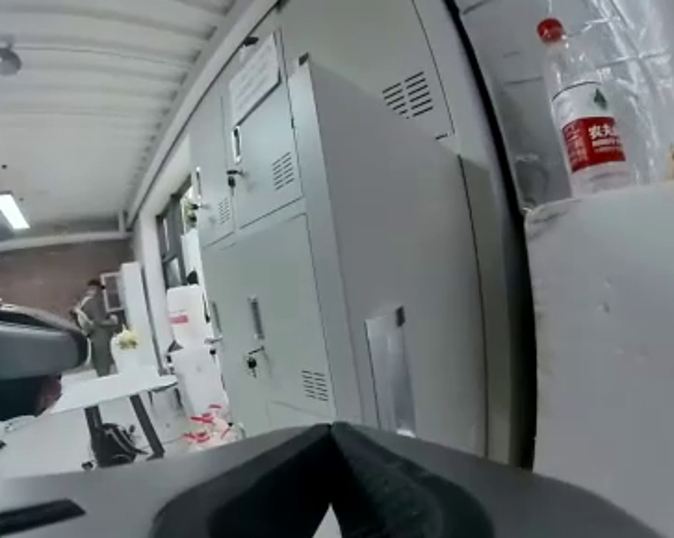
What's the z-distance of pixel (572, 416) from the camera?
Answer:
204 mm.
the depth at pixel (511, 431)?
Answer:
299 mm.
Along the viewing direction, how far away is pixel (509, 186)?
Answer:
352 mm.
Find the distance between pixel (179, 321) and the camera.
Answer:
1984 mm.
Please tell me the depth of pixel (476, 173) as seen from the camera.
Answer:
309 mm.
